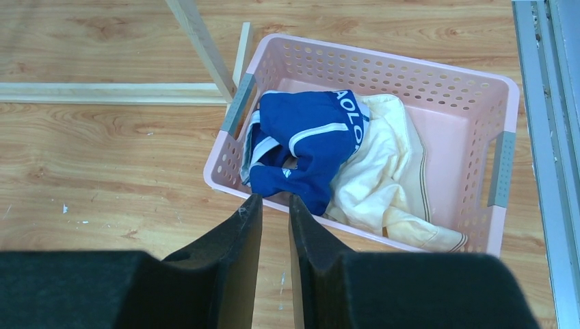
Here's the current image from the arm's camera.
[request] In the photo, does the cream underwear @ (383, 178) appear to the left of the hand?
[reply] no
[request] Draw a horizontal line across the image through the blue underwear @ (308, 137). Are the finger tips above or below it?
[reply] below
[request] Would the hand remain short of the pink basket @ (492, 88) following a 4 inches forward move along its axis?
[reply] yes
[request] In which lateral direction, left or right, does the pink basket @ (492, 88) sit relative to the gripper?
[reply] right
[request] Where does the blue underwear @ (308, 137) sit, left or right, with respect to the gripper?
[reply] right
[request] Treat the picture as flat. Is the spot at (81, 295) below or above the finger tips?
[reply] below
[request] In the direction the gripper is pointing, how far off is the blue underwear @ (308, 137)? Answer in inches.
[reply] 5.1
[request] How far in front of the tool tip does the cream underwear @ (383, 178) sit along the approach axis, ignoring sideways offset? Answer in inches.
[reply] 4.7
